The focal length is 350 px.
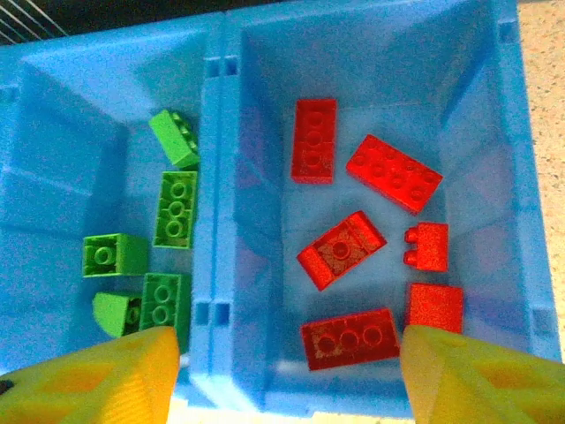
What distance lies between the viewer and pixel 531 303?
144mm

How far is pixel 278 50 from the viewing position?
215mm

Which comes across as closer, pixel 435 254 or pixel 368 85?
pixel 435 254

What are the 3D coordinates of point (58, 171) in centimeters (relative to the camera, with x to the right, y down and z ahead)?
(-16.5, -3.2, 25.1)

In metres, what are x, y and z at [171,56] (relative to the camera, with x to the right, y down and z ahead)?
(-0.073, -0.104, 0.225)

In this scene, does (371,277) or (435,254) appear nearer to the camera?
(435,254)

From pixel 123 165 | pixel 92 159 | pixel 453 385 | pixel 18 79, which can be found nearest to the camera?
pixel 453 385

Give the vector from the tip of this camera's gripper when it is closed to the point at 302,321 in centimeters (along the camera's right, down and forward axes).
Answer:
(1.3, 4.7, 17.3)

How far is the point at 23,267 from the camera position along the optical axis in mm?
225

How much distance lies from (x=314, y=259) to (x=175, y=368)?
167 mm

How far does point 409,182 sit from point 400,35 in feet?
0.318

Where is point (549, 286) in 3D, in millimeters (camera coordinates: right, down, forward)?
(112, 30, 144)

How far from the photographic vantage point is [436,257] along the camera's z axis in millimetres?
227

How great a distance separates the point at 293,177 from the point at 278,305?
9.6cm

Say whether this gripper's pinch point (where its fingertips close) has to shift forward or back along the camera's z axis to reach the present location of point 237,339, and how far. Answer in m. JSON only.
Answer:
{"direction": "forward", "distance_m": 0.080}

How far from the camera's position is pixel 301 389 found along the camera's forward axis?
215 millimetres

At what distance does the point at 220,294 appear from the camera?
172 mm

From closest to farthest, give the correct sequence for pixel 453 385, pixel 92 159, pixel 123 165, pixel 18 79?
pixel 453 385 < pixel 18 79 < pixel 92 159 < pixel 123 165

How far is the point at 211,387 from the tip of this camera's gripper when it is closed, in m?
0.101

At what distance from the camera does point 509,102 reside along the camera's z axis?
0.160 meters

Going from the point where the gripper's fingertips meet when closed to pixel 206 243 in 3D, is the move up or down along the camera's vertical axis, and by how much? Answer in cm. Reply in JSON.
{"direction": "up", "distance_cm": 2.0}

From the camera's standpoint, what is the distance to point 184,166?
29.4 cm

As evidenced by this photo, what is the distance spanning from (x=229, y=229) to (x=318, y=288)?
0.354ft

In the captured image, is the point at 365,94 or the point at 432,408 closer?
the point at 432,408

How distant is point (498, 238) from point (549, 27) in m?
0.215

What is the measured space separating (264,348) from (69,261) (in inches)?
6.46

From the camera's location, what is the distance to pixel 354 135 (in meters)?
0.279
